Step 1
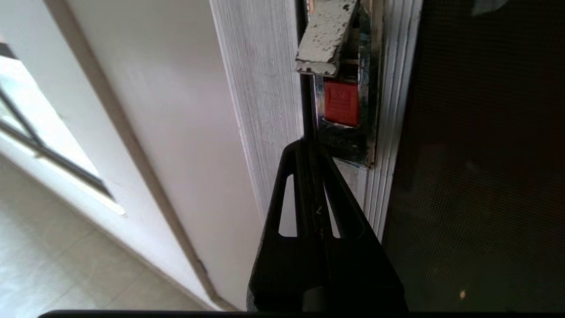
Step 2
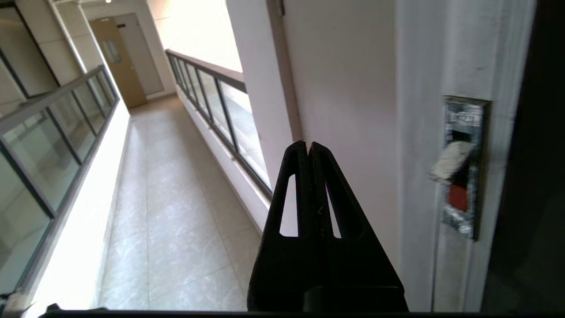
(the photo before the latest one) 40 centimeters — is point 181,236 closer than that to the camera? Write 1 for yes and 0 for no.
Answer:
0
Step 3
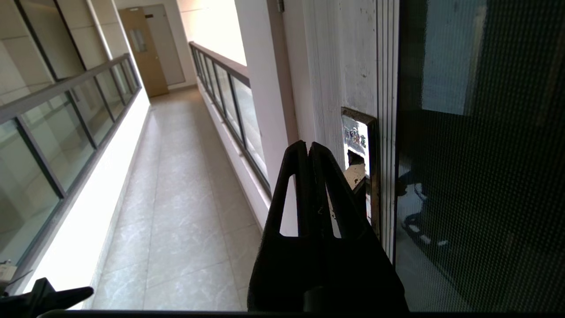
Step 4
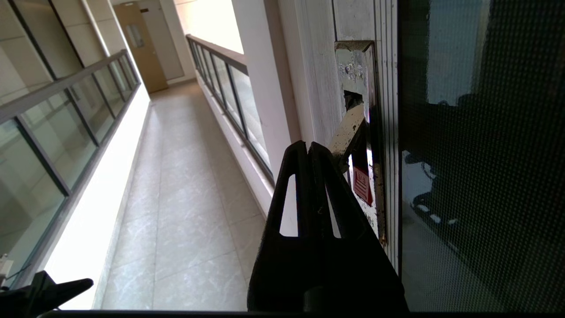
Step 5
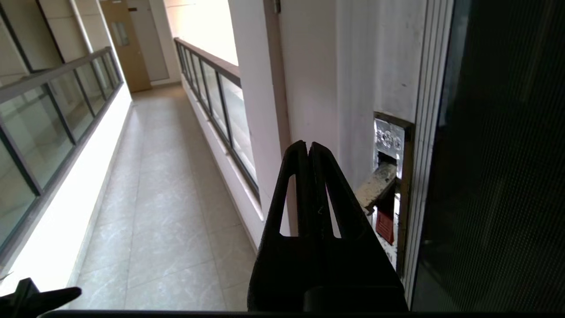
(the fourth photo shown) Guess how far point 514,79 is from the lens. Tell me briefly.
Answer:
Looks like 21.5 centimeters.
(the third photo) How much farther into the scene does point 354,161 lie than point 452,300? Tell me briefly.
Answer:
Around 11.1 centimeters, I think.
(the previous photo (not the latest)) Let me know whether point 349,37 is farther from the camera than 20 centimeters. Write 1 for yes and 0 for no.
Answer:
1
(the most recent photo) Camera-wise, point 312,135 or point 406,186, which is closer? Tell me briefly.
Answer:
Point 406,186 is closest.
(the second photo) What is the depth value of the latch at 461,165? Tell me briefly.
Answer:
The depth is 16.5 centimeters.
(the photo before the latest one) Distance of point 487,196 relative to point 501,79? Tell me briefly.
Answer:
~11.2 centimeters
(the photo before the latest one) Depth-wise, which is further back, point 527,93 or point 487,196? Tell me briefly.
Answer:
It would be point 487,196.
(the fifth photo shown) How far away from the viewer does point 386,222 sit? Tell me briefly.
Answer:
It's about 46.3 centimeters away.
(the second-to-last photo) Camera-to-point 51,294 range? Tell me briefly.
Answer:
Roughly 51.6 centimeters.
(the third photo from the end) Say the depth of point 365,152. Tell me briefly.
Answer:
About 45.8 centimeters from the camera.
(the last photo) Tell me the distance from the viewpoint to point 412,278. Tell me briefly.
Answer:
That's 45.3 centimeters.
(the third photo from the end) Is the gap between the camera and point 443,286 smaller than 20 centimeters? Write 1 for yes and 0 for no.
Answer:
0
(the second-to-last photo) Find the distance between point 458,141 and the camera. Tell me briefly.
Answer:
It's roughly 28.2 centimeters from the lens.
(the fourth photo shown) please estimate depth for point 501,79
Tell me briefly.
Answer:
I'd estimate 22.4 centimeters.
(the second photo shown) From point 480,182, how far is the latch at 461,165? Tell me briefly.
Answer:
I'd say 1.3 centimeters.
